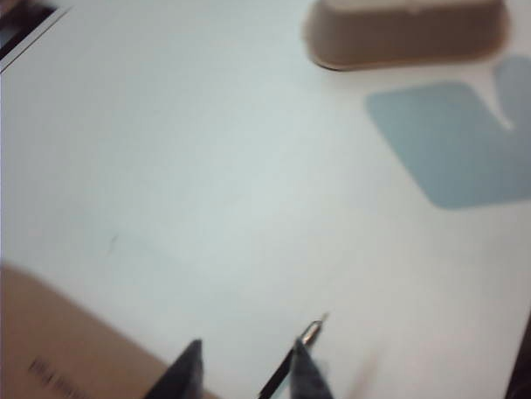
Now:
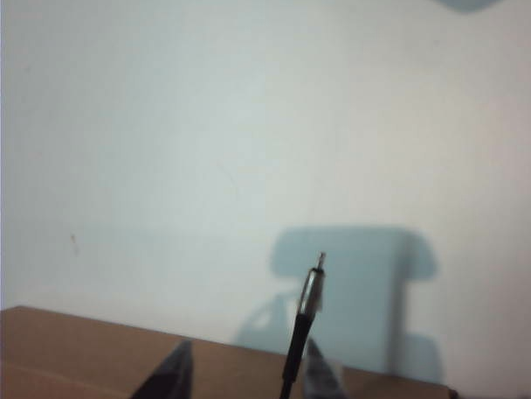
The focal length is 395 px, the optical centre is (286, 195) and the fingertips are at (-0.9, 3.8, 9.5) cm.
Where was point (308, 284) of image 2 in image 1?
[310, 329]
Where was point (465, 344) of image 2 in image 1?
out of view
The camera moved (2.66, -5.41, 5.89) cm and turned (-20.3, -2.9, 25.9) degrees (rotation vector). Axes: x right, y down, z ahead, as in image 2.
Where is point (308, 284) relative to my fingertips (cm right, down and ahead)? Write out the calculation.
Same point in image 1: (310, 329)
Lens distortion: small
Corrected for the turn = (310, 329) rotated by (20.3, 2.9, -25.9) degrees = (352, 162)
Shift in y = 162 - 284 = -122 px
Pixels from centre = 162 - 195 = -33 px
Depth = (focal length * move down - pixels from centre * move ahead) / shift = (395 * (-5.41) - (-33) * 5.89) / (-122) = (-2136.95 - (-194.37)) / (-122) = -1942.58 / (-122) = 15.9 cm
Right of the camera = (x - centre x) * depth / focal length = (308 - 286) * 15.9 / 395 = 0.9 cm
Down from the camera = (y - centre y) * depth / focal length = (284 - 195) * 15.9 / 395 = 3.6 cm
Offset = (right, down, depth) - fingertips = (0.9, 3.6, 15.9) - (-0.9, 3.8, 9.5) = (1.8, -0.2, 6.4) cm
If I closed now, would that point be between the fingertips? no
